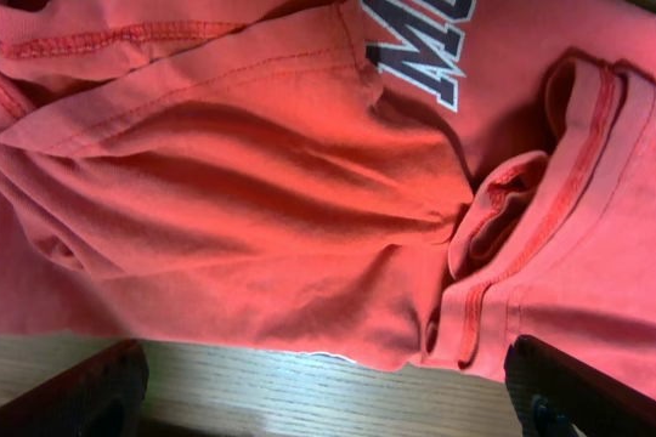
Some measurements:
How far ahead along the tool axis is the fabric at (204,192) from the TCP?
8.1 centimetres.
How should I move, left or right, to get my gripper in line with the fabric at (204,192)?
Left.
